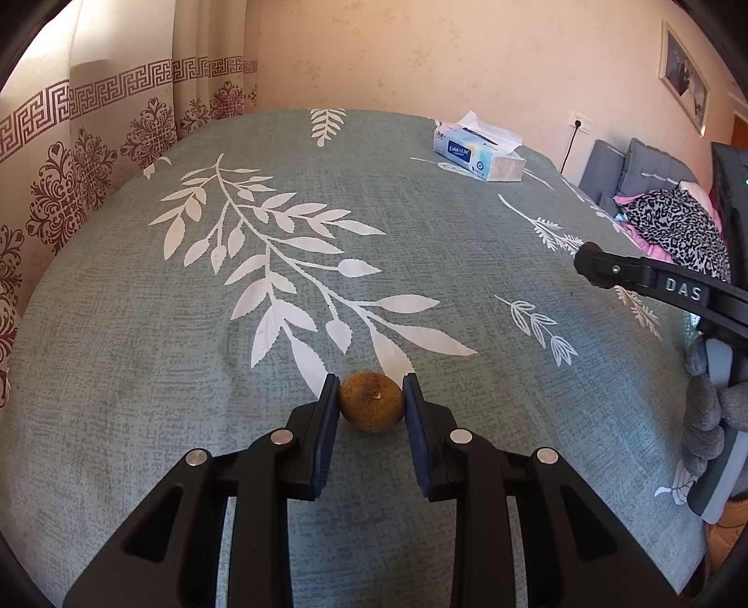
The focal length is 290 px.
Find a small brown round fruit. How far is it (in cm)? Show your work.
Pixel: (372, 406)
Endpoints: (365, 370), (377, 432)
Size in pixels = sqrt((377 - 365)^2 + (432 - 370)^2) = 63 px
Real size ≈ 2.5 cm
Depth = focal length * real size / size in pixels = 290 * 2.5 / 63 = 11.5 cm
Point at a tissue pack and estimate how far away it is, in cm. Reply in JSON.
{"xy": [463, 146], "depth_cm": 35.4}
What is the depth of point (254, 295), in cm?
17.0
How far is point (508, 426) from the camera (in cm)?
13.1
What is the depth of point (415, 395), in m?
0.100
